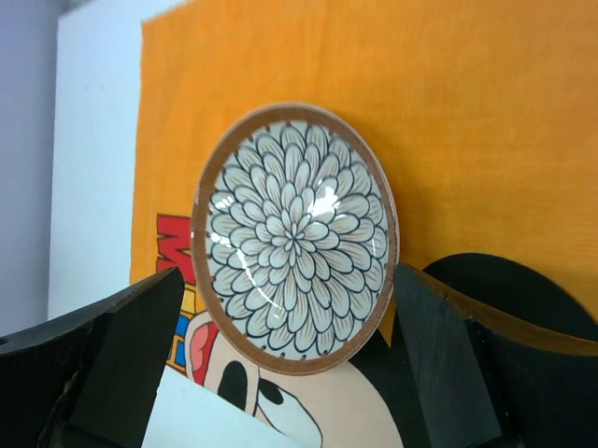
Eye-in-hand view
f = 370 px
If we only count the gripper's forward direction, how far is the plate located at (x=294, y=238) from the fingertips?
Something like 10.9 centimeters.
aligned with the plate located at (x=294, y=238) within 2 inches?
nope
